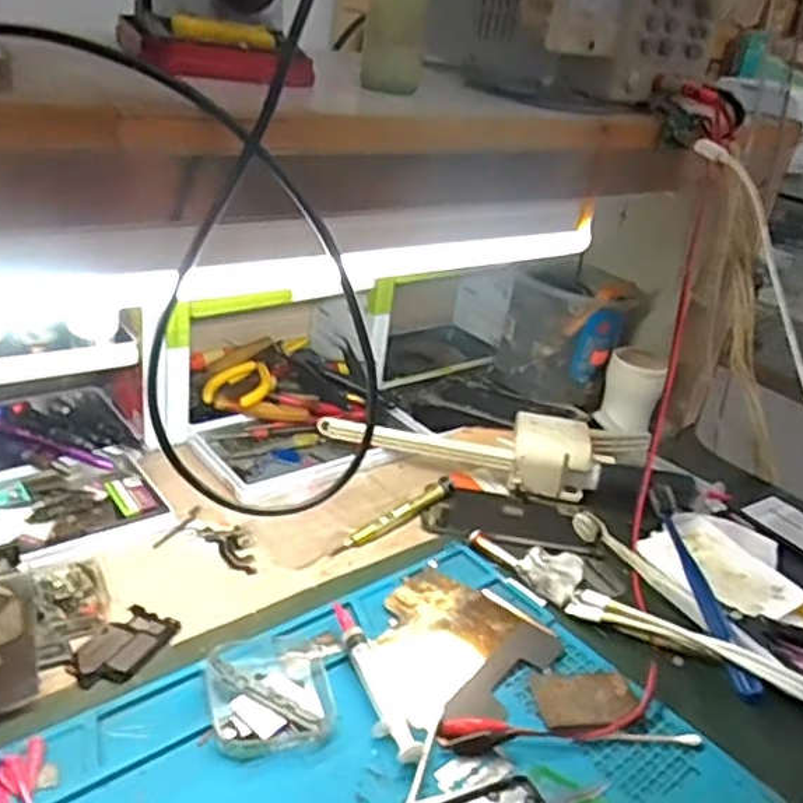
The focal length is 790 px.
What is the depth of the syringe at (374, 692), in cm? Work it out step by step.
Endpoints: (333, 607), (416, 763)
Actual span ≈ 9.9 cm
Apparent span = √((416 - 333)² + (763 - 607)²) = 177 px
Depth = focal length · actual span / apparent span = 790 · 9.9 / 177 = 44.2 cm
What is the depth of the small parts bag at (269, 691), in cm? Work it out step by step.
Endpoints: (209, 711), (329, 684)
Actual span ≈ 6.6 cm
Apparent span = √((329 - 209)² + (711 - 684)²) = 123 px
Depth = focal length · actual span / apparent span = 790 · 6.6 / 123 = 42.4 cm
